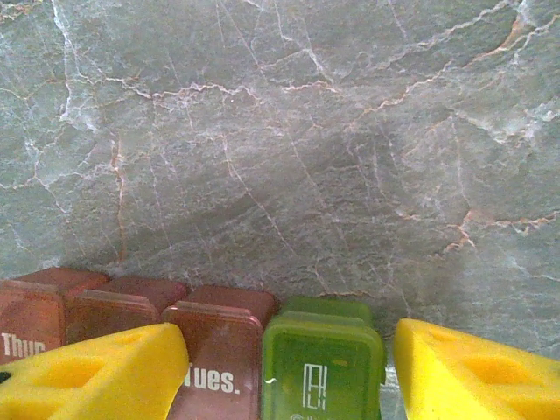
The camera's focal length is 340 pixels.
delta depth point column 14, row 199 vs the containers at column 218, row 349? ~1.2 inches
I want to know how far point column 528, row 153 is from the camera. ~3.5 inches
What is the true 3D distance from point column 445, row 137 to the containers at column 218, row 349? ~3.3 inches
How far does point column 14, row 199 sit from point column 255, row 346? ~4.1 inches
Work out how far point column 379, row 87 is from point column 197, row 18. ~2.3 inches
